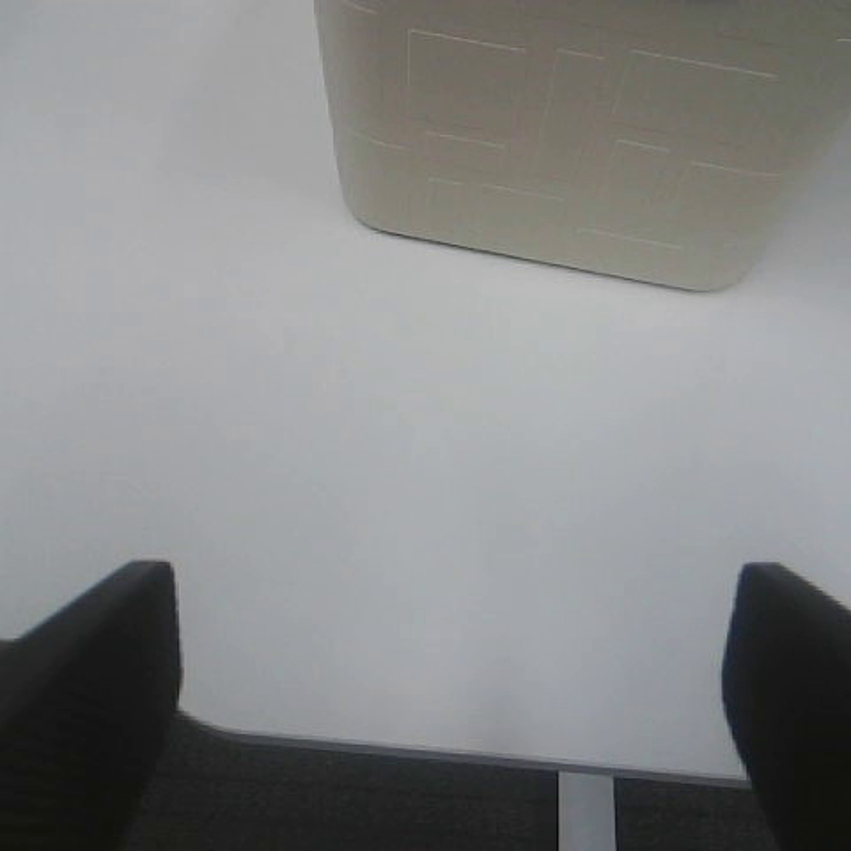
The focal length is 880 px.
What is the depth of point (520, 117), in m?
0.312
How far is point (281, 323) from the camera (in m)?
0.362
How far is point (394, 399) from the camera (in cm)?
34.4
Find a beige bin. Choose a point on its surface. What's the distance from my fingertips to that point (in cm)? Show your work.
Where the fingertips would meet: pixel (455, 625), depth ≈ 12.0 cm
Beige bin: pixel (612, 142), depth ≈ 31.5 cm
Ahead = object depth − fingertip depth = 31.5 − 12.0 = 19.5 cm
Right of the fingertips ≈ 5.6 cm
Down from the fingertips ≈ -12.1 cm
Distance = √(ahead² + right² + down²) = √(19.5² + 5.6² + (-12.1)²) = 23.6 cm
